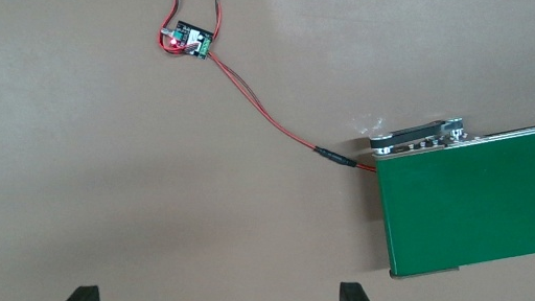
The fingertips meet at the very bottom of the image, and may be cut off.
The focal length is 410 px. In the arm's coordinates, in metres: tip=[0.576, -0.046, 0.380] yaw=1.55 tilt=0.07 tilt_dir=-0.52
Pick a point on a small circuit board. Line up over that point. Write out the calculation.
Small circuit board: pixel (190, 40)
Where the gripper would land: (250, 143)
Error right in the image ≈ -0.073 m
Error up in the image ≈ 0.138 m
Image right, in the arm's axes = (cos(yaw), sin(yaw)) = (cos(1.55), sin(1.55)) = (0.021, 1.000)
Image up, in the arm's axes = (-sin(yaw), cos(yaw)) = (-1.000, 0.021)
Move = error right * image right + error up * image up = -0.073 * (0.021, 1.000) + 0.138 * (-1.000, 0.021) = (-0.140, -0.070) m
New position = tip + move = (0.576, -0.046) + (-0.140, -0.070) = (0.436, -0.116) m
Distance to move = sqrt((-0.140)^2 + (-0.070)^2) = 0.157 m
Lined up already (within 0.02 m)? 0.157 >= 0.02, so no
